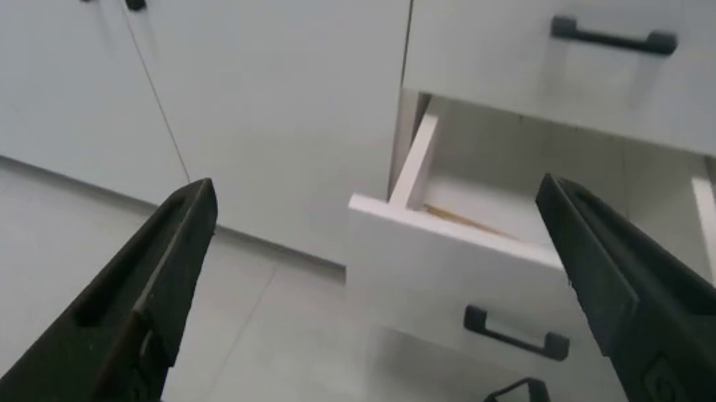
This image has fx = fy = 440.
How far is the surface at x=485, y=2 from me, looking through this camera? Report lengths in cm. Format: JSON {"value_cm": 41.5}
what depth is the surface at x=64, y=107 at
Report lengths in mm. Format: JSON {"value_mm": 737}
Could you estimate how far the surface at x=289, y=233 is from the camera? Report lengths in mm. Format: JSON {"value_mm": 806}
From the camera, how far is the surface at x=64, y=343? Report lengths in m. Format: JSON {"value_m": 0.072}
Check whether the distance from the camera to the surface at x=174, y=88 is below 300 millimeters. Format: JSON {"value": false}
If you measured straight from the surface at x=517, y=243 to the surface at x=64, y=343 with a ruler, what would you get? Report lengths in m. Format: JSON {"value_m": 0.357}
